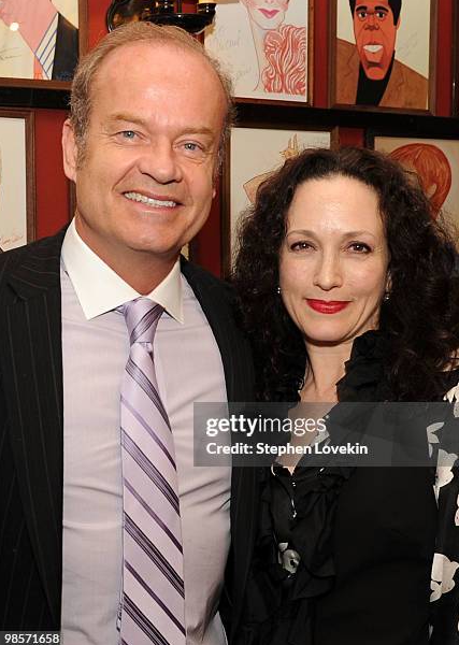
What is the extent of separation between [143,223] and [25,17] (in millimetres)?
1519

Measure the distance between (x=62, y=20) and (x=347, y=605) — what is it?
2.10 meters

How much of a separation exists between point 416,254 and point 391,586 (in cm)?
61

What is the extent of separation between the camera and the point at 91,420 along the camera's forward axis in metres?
1.52

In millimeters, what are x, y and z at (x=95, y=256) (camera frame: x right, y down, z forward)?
(-239, -117, 1635)

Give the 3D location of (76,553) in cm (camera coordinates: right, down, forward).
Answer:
(-25, 37, 148)

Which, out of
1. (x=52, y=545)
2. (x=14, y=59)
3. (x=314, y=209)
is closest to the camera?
(x=52, y=545)

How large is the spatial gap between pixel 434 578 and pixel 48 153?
1.96 metres

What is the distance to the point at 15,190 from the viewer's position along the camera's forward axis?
9.48 feet

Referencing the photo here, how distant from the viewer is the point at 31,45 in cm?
284

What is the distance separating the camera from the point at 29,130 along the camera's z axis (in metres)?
2.90

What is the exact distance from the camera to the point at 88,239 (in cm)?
165

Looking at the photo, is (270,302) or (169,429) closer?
(169,429)

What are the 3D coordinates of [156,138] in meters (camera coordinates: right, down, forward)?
(-0.13, -0.32, 1.59)

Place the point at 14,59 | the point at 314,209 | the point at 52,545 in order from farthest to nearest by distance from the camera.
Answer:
1. the point at 14,59
2. the point at 314,209
3. the point at 52,545

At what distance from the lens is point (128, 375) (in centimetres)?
155

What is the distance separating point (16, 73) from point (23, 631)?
6.22 feet

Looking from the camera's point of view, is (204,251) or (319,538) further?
(204,251)

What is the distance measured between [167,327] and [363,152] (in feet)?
1.66

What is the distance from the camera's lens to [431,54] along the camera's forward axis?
3.61 m

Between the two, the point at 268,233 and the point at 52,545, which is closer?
the point at 52,545

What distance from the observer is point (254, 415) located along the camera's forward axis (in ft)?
5.67

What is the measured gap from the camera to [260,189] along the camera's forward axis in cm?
190
